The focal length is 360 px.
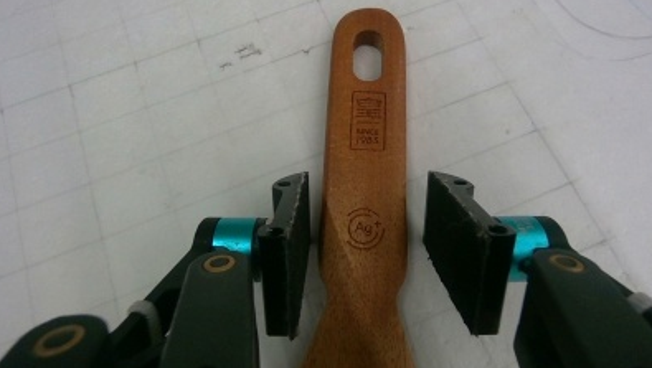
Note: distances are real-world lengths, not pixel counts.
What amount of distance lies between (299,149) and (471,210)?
0.205 ft

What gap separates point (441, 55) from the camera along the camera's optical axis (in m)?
0.126

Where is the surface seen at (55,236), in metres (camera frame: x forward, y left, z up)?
(0.113, 0.085, -0.017)

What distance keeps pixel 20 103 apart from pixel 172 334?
0.413 feet

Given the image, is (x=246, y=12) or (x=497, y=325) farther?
(x=246, y=12)

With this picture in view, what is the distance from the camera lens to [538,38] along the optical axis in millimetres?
127

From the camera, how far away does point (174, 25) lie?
0.442 feet

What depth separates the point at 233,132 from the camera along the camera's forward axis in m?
0.121

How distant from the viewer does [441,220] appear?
0.082 meters

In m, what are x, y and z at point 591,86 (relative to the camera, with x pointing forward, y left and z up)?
(0.121, -0.091, 0.033)

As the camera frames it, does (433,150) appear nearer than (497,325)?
No

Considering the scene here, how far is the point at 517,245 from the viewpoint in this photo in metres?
0.068

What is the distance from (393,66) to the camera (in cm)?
11.6

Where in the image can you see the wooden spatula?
(365, 215)

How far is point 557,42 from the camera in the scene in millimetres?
126

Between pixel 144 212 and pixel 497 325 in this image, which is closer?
pixel 497 325

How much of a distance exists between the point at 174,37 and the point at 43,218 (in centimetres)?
7.6

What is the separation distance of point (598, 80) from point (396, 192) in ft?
0.278
